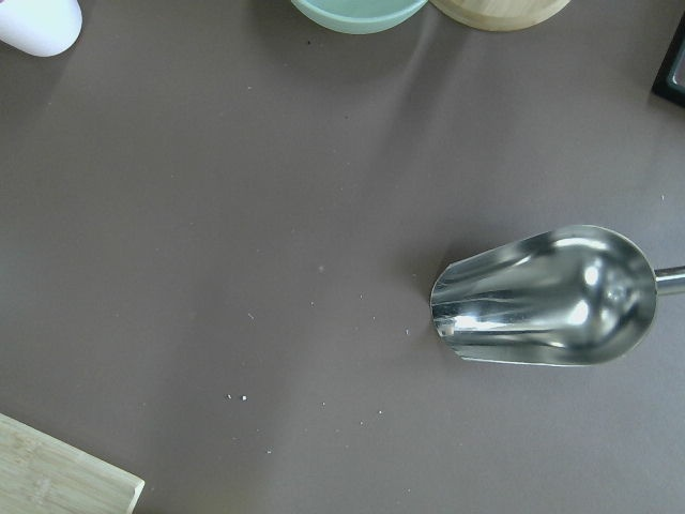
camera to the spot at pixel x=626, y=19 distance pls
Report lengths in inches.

15 in

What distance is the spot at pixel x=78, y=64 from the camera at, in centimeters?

38 cm

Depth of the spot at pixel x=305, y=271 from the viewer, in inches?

15 in

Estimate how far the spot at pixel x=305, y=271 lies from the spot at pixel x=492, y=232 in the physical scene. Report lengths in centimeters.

15 cm

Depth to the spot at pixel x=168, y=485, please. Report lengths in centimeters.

37 cm

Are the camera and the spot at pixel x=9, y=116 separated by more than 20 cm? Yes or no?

Yes

